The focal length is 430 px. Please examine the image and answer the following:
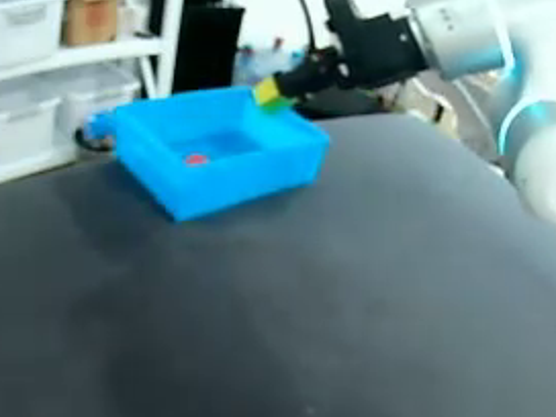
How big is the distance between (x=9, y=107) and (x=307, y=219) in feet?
4.577

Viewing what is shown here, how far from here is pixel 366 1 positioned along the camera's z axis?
284.8cm

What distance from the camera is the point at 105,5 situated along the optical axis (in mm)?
1316

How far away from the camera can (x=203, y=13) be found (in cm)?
172.8

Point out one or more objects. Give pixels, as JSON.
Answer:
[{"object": "blue box", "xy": [221, 154]}]

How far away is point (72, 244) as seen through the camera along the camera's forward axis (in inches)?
15.35

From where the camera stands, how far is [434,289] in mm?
487

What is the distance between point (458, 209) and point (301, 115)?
1.129m

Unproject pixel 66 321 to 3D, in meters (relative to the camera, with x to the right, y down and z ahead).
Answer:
(-0.174, 0.090, 0.316)

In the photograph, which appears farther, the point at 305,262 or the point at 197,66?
the point at 197,66

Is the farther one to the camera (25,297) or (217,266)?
(217,266)

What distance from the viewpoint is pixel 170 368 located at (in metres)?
0.311

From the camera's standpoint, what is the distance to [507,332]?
46.7 cm

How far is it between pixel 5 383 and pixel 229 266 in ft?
0.782

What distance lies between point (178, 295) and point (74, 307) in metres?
0.095

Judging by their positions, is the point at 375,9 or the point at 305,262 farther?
the point at 375,9

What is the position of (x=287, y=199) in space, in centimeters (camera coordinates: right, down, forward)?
(1.2, -1.2, 54.9)

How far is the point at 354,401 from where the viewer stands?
33.5 centimetres
